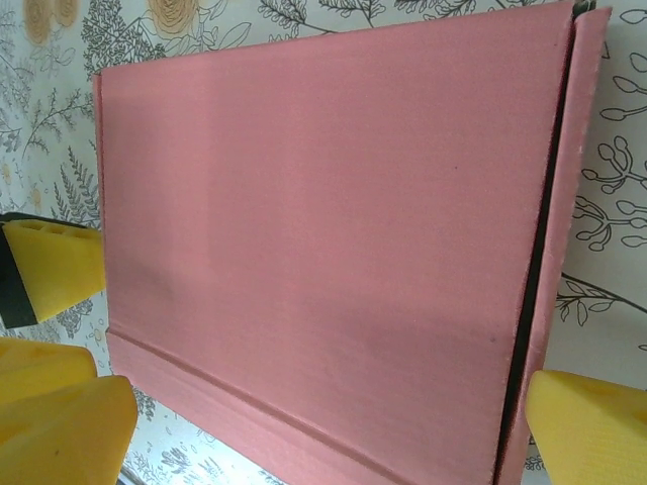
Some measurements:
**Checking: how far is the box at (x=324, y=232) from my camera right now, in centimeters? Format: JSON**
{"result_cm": 11.8}

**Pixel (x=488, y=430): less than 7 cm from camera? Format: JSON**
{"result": false}

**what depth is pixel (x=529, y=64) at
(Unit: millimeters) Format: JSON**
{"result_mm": 81}

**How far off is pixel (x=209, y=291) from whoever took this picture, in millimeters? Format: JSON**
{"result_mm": 151}

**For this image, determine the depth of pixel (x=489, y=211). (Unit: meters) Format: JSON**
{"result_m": 0.090}

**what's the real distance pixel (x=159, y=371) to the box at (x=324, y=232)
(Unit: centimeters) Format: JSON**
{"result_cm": 11.3}

